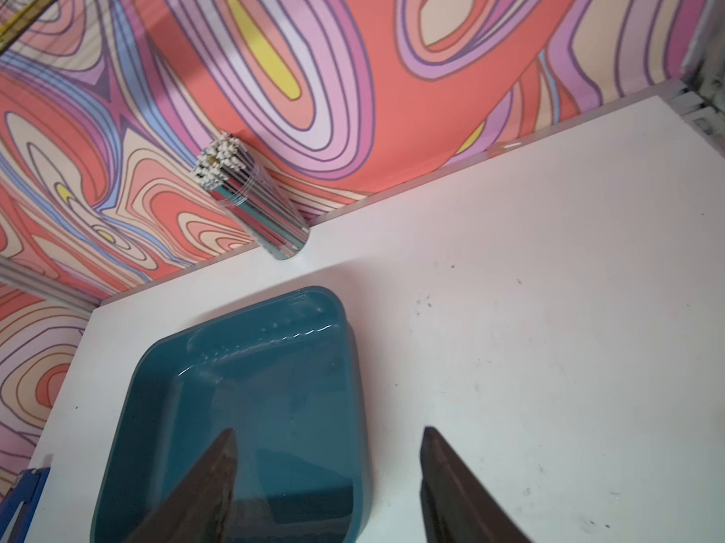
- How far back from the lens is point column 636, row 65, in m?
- 0.40 metres.
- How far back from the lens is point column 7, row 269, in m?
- 0.60 metres.
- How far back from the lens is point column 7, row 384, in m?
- 0.56 metres.
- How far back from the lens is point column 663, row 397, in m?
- 0.27 metres.
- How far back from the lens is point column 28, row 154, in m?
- 0.42 metres.
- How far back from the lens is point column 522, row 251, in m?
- 0.37 metres.
